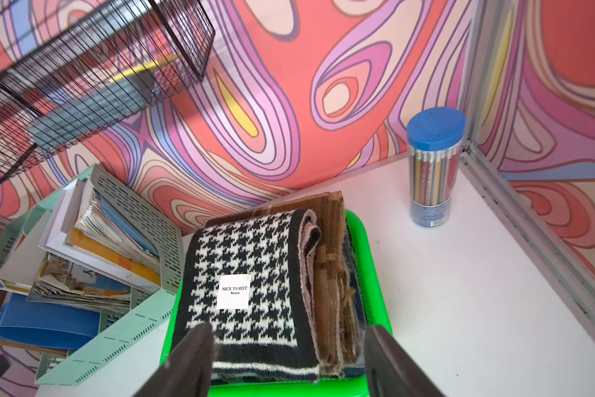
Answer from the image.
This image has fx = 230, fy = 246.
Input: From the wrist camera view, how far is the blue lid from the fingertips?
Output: About 31.8 cm.
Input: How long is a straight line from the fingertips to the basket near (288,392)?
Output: About 26.7 cm straight-line.
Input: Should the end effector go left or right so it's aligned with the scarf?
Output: Left, no doubt.
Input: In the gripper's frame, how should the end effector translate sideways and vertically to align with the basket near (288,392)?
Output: Go 1.0 cm to the left and 24.5 cm down.
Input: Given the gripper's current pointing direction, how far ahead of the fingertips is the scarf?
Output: Roughly 17.2 cm ahead of the tips.
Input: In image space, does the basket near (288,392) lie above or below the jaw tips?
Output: The basket near (288,392) appears below the jaw tips in the image.
